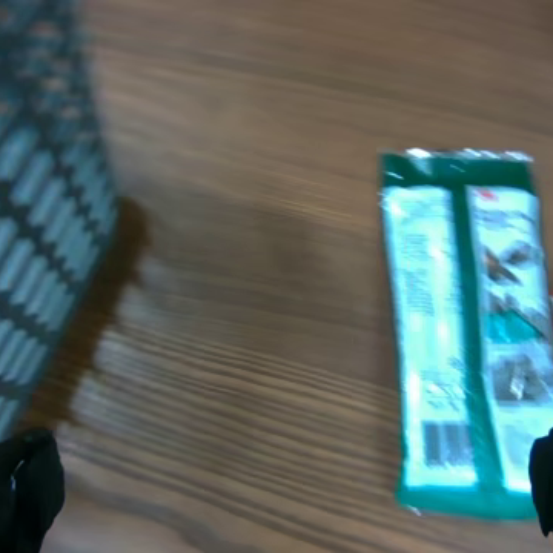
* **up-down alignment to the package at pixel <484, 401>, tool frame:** 16.7 cm down.
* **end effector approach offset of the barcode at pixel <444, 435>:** 19.4 cm.
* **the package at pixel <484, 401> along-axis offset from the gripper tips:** 21.4 cm.
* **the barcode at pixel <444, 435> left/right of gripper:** Right.
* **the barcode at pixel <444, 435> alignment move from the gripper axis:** 9.9 cm to the right and 18.0 cm down.
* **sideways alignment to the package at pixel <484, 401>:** 13.2 cm to the right.
